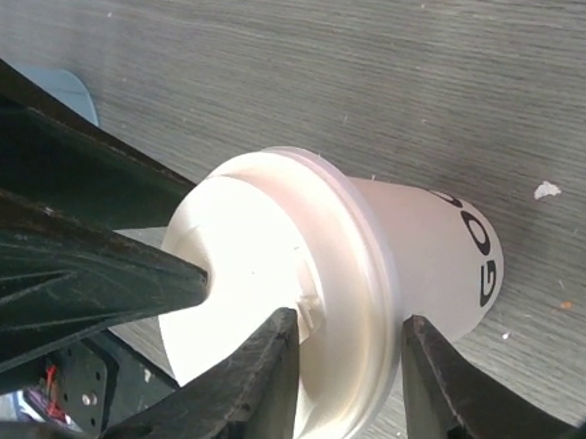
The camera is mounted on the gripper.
Q: What is the forward (approach-axis) distance from the jaw tips to the cup at (363, 252)? In cm, please. Answer in JSON.
A: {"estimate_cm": 1.2}
